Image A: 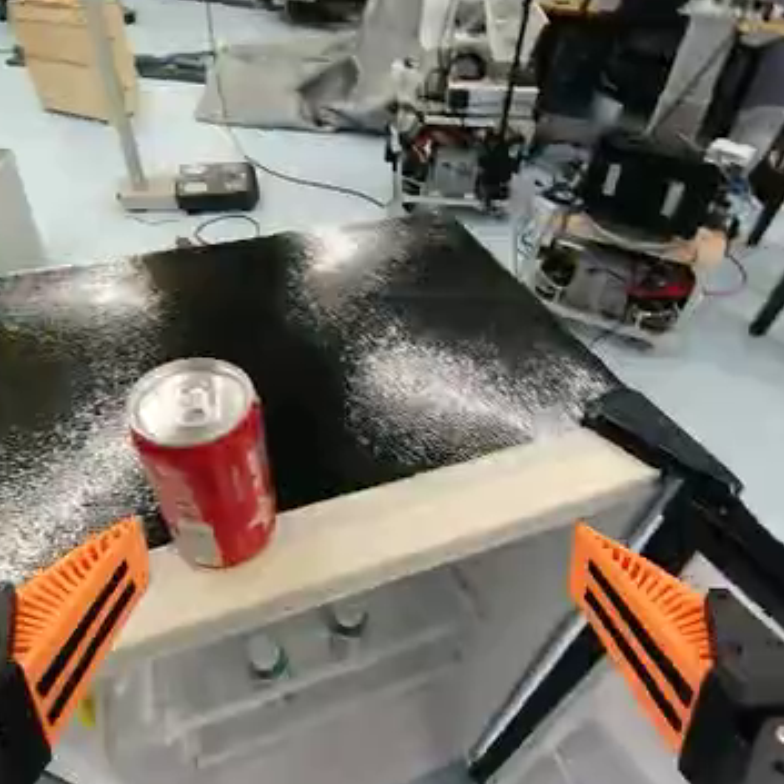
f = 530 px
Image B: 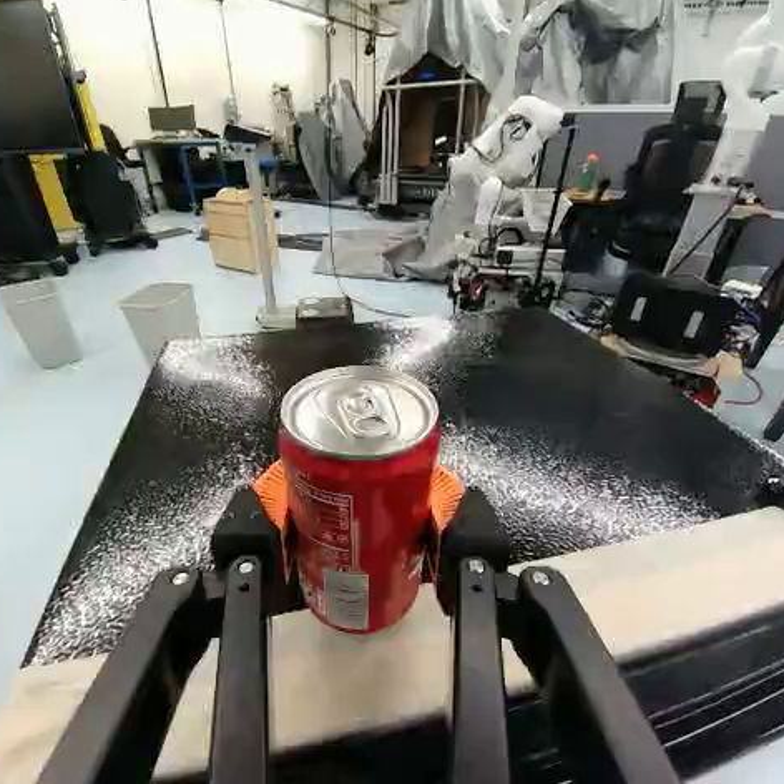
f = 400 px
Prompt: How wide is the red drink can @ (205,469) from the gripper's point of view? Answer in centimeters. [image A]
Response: roughly 5.4 cm

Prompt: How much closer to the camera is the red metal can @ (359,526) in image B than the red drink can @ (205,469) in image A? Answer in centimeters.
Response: 9.5 cm

